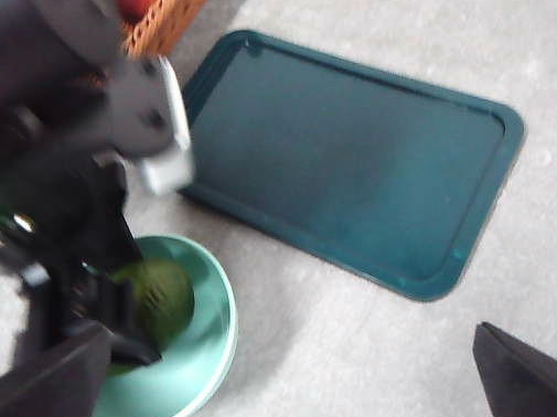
**From where this photo was taken, how far away is the bowl at (205, 366)? No need to be exact.**
33 cm

**please estimate depth for the avocado at (157, 295)
No need to be exact.**
29 cm

**Tell me which of the surface at (57, 404) and the surface at (511, 181) is more distant from the lens.**
The surface at (511, 181)

**Camera-to-surface at (177, 42) range? No need to be exact.**
47 cm

